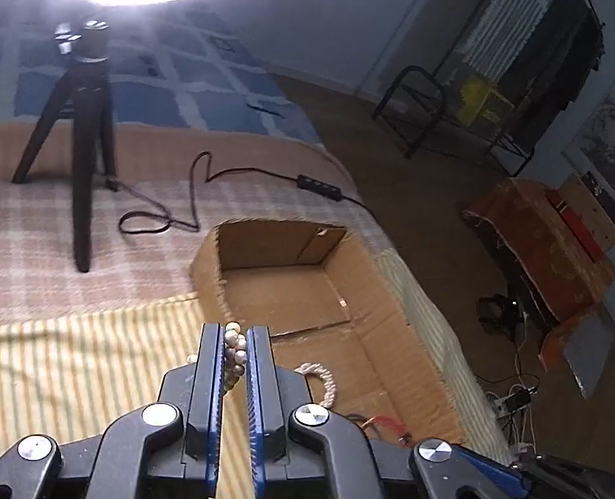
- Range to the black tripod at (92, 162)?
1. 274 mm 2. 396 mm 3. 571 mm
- 1
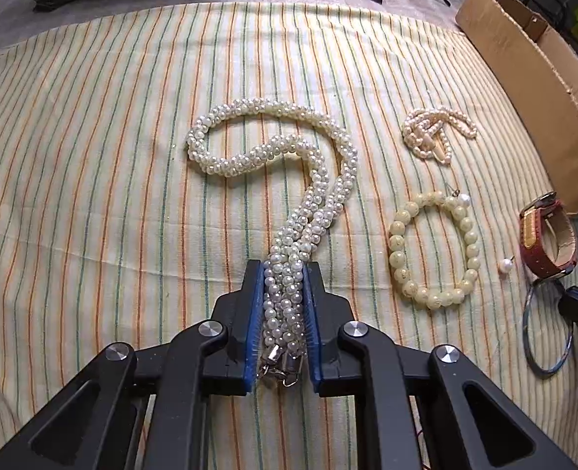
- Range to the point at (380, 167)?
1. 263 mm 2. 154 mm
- 2
